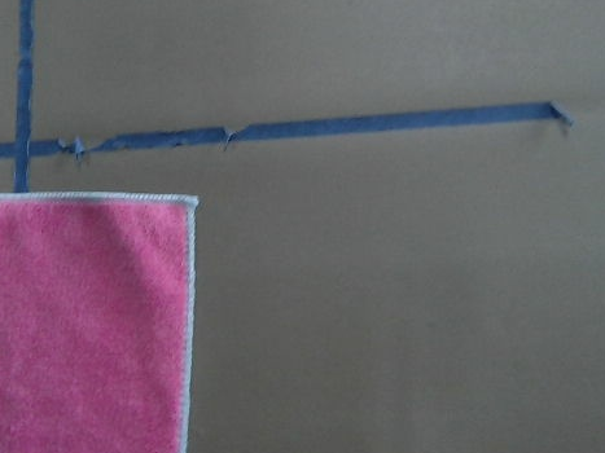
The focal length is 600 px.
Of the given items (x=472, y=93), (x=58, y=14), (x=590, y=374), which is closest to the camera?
(x=590, y=374)

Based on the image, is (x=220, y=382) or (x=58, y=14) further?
(x=58, y=14)

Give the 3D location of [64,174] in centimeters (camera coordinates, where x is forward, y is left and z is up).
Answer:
(35.5, 14.3, 3.2)

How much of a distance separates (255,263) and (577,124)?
0.627 feet

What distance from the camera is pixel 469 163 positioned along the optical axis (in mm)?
332

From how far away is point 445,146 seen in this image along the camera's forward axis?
0.33 m

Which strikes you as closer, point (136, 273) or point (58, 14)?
point (136, 273)

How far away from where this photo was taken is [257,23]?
1.167ft

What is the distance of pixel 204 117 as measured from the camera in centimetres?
35.1

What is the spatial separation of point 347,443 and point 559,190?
175 millimetres

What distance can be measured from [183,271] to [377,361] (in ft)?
0.39

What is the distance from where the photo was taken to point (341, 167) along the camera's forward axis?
338mm

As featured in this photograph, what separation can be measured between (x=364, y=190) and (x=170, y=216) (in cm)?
11.2

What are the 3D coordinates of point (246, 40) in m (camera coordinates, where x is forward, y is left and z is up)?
(0.355, 0.033, 0.111)

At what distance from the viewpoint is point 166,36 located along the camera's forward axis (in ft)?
1.18

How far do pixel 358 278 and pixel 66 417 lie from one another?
0.584 feet

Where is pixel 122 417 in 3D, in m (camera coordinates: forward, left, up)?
(0.327, 0.098, -0.104)

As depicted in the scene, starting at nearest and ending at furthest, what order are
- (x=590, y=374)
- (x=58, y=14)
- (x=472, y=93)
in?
1. (x=590, y=374)
2. (x=472, y=93)
3. (x=58, y=14)

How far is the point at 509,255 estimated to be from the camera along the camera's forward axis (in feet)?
1.06

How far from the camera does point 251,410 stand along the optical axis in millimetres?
324

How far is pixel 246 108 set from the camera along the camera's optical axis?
349 millimetres

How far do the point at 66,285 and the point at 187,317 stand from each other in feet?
0.24

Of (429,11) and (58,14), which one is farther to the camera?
(58,14)
